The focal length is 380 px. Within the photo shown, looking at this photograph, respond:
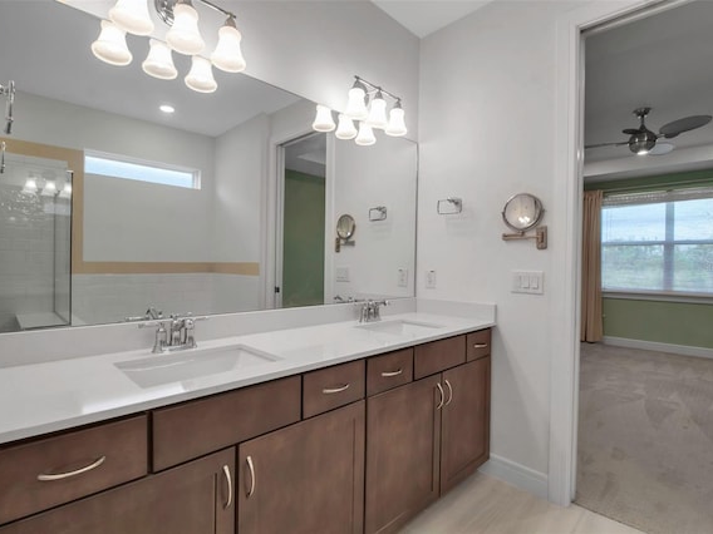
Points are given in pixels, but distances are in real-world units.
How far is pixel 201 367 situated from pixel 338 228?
1.13 metres

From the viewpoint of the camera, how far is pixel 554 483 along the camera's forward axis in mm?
1895

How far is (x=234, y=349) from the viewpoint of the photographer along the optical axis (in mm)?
1444

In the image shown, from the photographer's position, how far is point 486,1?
2179 millimetres

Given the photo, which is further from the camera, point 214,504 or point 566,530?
point 566,530

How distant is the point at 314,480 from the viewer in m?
1.24

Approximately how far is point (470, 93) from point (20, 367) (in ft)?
8.04

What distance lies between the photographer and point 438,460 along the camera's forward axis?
1.76 m

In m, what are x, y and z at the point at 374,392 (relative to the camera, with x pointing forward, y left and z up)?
(1.45, -0.07, -0.48)

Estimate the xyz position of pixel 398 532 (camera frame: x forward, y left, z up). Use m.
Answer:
(1.64, -0.18, -1.15)

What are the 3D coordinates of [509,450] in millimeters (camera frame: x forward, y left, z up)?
(2083, -831, -1004)

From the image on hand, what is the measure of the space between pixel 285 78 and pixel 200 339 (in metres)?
1.27

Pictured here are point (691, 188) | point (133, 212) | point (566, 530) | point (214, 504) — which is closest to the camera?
point (214, 504)

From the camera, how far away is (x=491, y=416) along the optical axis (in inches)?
84.8

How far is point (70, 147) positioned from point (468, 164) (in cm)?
194

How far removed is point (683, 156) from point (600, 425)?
3721mm

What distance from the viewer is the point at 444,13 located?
89.5 inches

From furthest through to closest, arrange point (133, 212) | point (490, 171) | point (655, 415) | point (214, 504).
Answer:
1. point (655, 415)
2. point (490, 171)
3. point (133, 212)
4. point (214, 504)

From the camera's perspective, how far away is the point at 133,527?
0.86 m

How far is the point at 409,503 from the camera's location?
5.31ft

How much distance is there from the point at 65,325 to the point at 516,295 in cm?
201

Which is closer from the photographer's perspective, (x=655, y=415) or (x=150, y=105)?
(x=150, y=105)

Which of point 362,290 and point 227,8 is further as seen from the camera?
point 362,290
